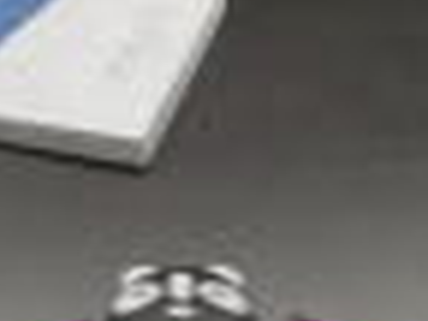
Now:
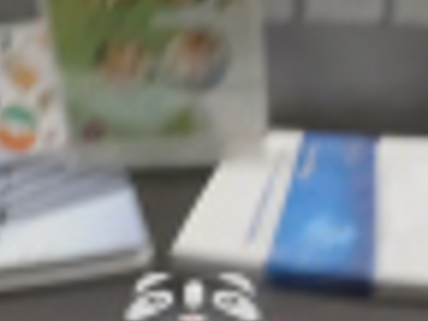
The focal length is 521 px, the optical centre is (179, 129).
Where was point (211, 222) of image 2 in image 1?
out of view
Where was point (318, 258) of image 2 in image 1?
out of view
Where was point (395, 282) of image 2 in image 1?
out of view
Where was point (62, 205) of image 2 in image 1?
out of view
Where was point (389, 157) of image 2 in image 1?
out of view
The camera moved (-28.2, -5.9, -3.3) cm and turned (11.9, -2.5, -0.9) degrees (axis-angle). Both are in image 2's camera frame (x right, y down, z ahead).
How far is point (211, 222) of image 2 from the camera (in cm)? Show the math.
Match in image 1: out of view, so can't triangulate
Estimated depth ≈ 41.7 cm
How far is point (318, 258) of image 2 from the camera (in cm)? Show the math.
Match in image 1: out of view, so can't triangulate
Estimated depth ≈ 36.5 cm
